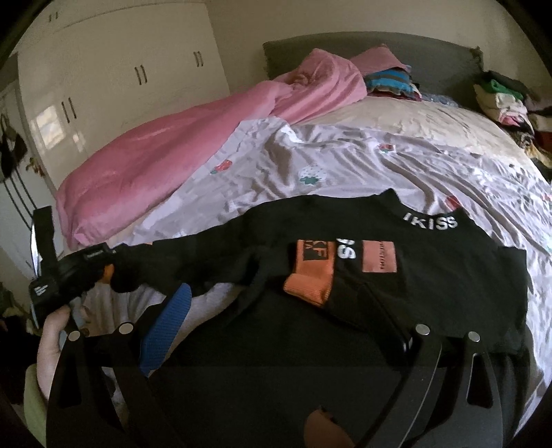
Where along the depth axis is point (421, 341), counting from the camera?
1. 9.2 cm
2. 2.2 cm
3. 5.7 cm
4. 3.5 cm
3
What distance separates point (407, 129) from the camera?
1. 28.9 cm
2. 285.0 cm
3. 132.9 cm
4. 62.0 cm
4
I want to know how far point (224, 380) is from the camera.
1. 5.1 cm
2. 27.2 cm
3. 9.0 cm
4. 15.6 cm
4
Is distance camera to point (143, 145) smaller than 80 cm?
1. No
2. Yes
2
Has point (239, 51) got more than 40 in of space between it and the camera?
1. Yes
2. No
1
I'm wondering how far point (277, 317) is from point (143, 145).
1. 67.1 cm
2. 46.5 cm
1
